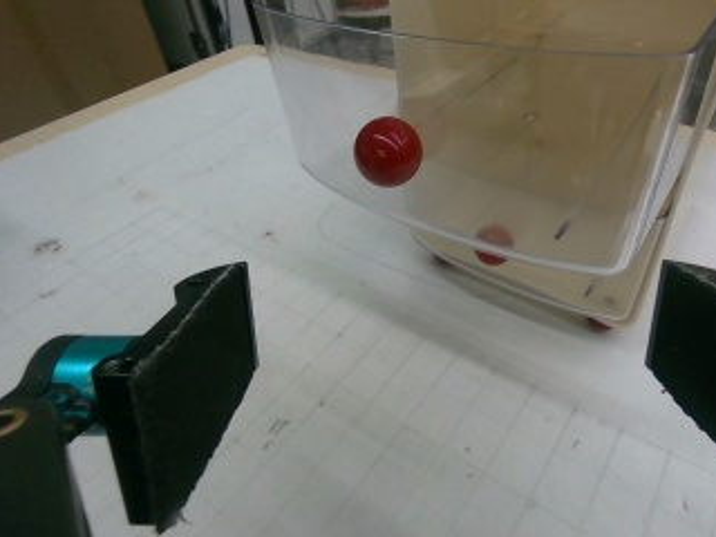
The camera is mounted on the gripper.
Range to pixel (280, 466) (inches)? Answer in JSON.
=> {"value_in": 8.0}
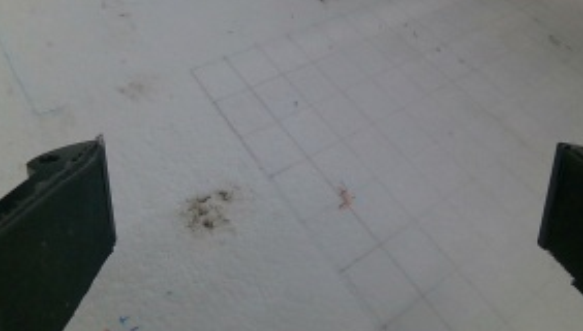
Range to pixel (412, 152) (inches)? Answer in JSON.
=> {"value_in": 8.5}
